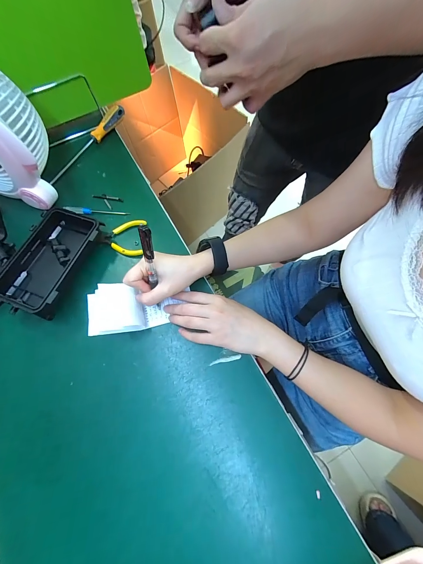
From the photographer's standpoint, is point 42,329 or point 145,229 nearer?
point 145,229

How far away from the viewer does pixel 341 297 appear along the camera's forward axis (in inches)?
16.40

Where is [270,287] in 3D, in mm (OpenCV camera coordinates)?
(128, 11, 540)

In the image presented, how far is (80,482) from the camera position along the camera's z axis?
33.4cm

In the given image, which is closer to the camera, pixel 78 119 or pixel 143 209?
pixel 143 209

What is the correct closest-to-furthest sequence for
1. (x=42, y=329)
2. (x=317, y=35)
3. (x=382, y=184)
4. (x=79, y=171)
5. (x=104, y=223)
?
(x=317, y=35) → (x=382, y=184) → (x=42, y=329) → (x=104, y=223) → (x=79, y=171)

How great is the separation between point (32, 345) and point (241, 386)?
0.332 meters

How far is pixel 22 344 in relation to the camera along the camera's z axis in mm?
394

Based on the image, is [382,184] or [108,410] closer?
[382,184]

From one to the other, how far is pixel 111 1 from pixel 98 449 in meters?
0.767

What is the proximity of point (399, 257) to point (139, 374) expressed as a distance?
0.358 meters

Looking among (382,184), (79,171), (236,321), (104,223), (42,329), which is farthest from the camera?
(79,171)

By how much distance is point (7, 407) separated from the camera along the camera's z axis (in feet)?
1.180

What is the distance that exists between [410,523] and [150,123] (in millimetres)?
1708

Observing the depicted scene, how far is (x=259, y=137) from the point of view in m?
0.491

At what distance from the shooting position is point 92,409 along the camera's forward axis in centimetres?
36.1

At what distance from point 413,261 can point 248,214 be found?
21.99 inches

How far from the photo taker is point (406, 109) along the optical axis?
218mm

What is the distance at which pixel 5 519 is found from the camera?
0.315 m

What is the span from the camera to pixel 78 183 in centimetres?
50.1

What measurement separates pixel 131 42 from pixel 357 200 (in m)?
0.625

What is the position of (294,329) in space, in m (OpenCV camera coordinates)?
(0.167, 0.095, 0.499)

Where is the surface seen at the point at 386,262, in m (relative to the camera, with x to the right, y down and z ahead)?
(0.178, -0.020, 0.253)
